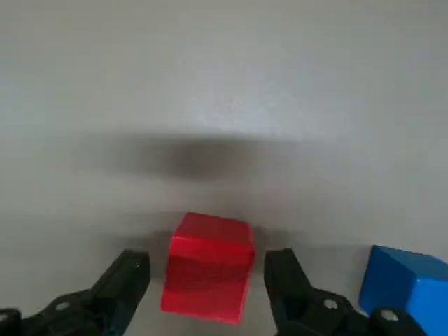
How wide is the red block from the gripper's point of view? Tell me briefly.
About 4.6 cm across.
